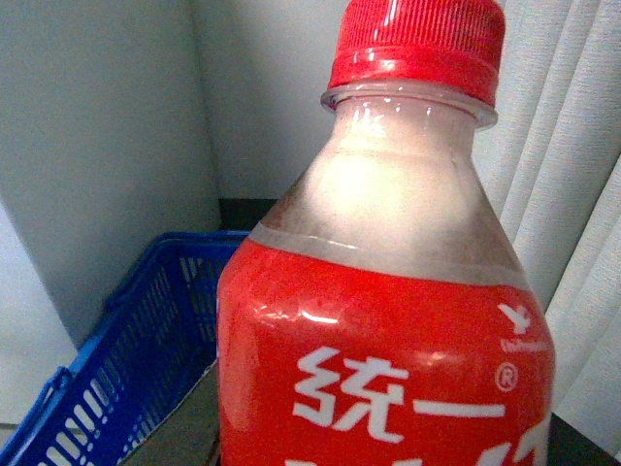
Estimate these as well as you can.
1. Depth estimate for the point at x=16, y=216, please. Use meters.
Roughly 0.353 meters from the viewpoint.
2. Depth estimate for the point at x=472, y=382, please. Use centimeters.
It's about 6.0 centimeters away.
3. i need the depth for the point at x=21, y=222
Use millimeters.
The point at x=21, y=222 sits about 359 millimeters away.
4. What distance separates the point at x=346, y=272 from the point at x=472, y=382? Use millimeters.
It's about 26 millimeters.
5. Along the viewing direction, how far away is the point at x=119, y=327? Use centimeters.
Looks like 48.4 centimeters.
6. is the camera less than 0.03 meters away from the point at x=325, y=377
no
